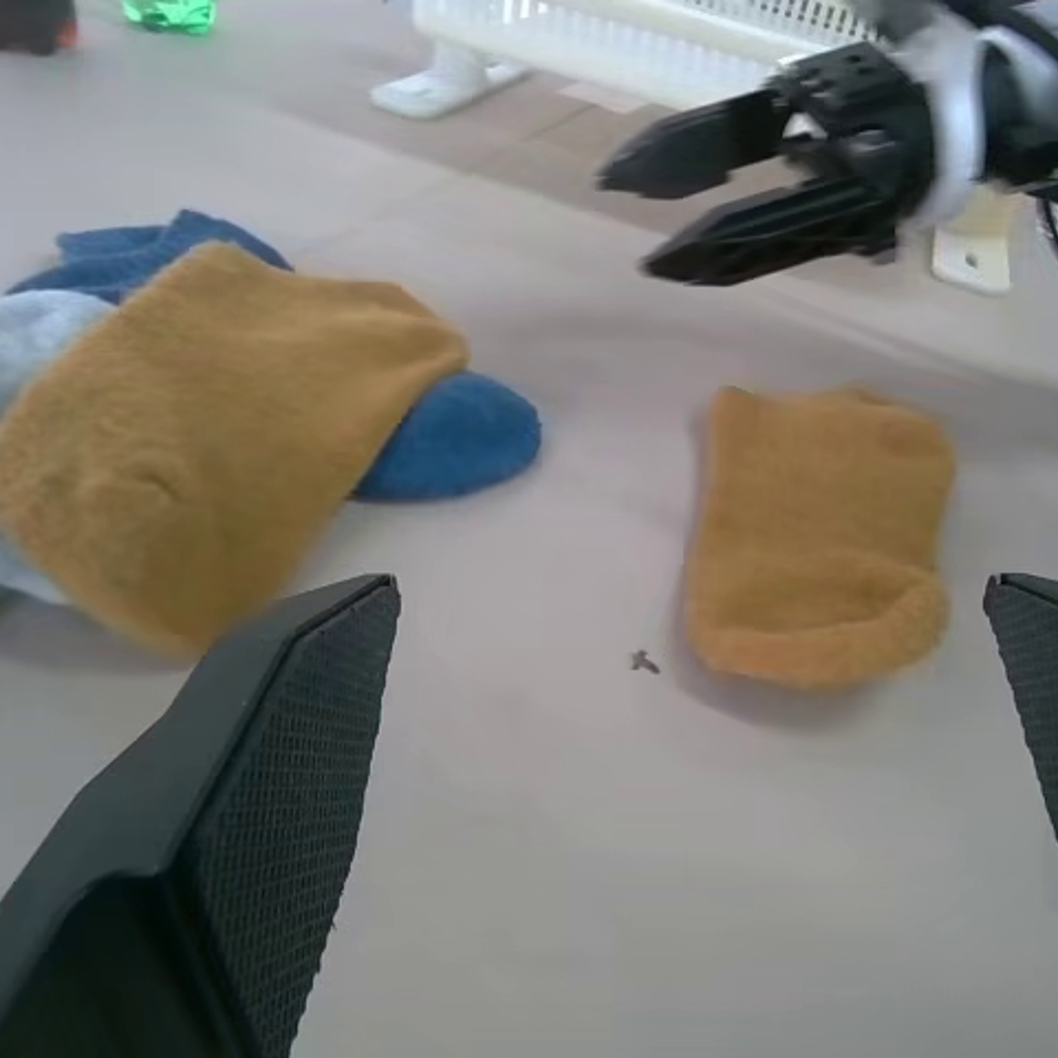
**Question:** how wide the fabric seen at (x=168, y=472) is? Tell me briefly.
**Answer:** Edge to edge, the fabric seen at (x=168, y=472) spans 7.6 centimetres.

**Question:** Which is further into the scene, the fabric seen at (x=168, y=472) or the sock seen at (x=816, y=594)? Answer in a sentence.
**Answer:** Measured from the camera, the farther of the fabric seen at (x=168, y=472) and the sock seen at (x=816, y=594) is the sock.

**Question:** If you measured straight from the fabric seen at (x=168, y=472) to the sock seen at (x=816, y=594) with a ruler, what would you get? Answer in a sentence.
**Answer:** The fabric seen at (x=168, y=472) and the sock seen at (x=816, y=594) sit about 17.0 centimetres from each other.

